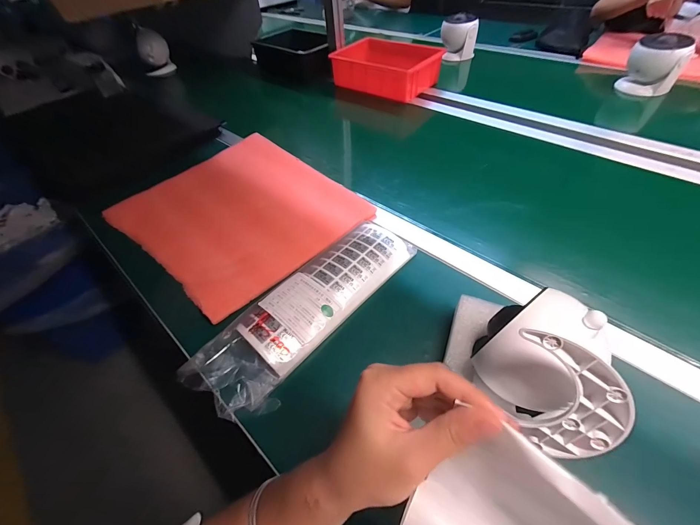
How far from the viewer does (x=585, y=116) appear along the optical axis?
0.932 m

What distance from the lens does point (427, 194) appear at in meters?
0.587

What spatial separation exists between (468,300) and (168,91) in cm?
130.2

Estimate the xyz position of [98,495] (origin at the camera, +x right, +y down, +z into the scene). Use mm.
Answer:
(-1062, 985, 1252)

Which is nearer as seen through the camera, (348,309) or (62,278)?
(348,309)

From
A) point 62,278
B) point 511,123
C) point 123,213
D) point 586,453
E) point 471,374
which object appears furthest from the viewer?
point 62,278

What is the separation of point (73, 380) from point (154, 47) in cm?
128.3

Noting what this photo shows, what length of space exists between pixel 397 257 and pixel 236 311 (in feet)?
0.816

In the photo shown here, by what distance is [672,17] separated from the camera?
84.1 cm

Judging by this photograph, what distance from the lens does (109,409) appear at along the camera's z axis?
1255 millimetres

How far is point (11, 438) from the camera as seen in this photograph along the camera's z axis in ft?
3.356

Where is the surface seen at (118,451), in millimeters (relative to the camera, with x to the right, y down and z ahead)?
(-1032, 843, 1322)

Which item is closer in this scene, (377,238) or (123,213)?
(377,238)

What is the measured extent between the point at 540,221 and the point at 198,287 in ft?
2.573

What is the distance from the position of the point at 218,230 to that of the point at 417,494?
0.470 meters

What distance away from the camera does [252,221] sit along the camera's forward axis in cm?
52.9

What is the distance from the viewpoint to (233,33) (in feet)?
3.473

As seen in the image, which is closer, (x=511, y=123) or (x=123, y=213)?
(x=123, y=213)

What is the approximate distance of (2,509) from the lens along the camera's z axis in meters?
1.064

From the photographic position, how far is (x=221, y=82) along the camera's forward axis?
1.151 meters

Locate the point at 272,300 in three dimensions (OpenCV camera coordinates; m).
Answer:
(-0.107, 0.052, 0.410)

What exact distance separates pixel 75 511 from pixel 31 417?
1.604 feet

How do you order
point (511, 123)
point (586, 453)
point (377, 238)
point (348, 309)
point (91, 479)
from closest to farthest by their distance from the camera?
point (586, 453) < point (348, 309) < point (377, 238) < point (511, 123) < point (91, 479)
